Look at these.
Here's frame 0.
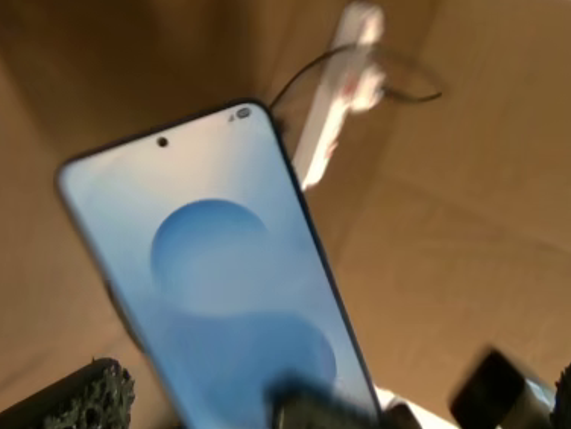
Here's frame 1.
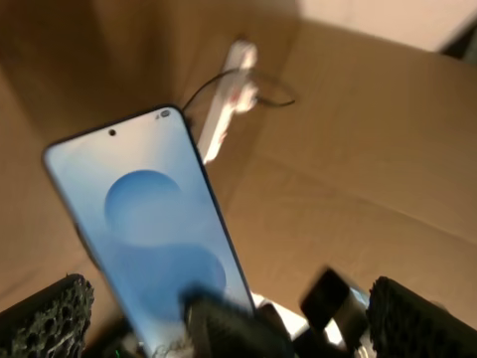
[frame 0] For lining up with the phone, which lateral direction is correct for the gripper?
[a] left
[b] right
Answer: [a]
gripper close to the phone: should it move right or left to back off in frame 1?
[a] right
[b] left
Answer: [a]
